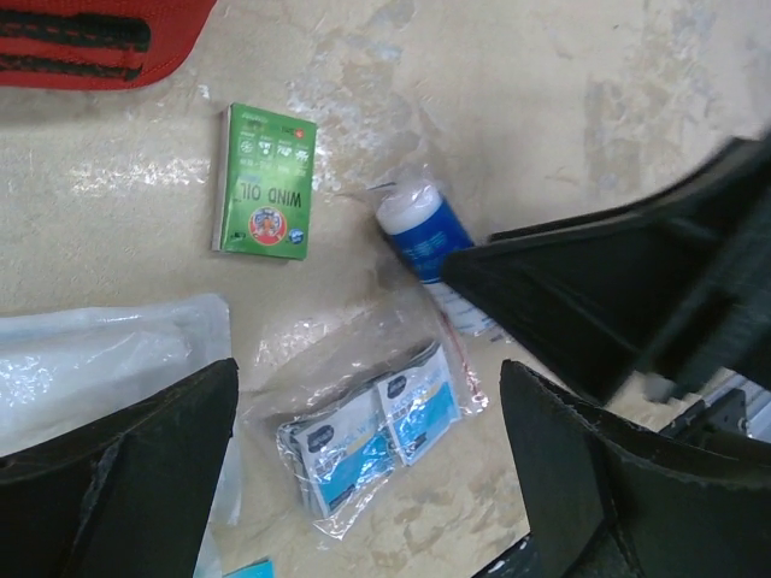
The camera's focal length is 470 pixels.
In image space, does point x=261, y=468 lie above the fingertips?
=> no
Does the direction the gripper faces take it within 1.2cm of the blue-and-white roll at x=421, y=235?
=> no
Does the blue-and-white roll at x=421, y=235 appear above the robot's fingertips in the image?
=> yes
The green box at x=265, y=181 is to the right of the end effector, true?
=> no
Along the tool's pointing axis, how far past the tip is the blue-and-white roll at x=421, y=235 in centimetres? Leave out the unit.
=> 8.1
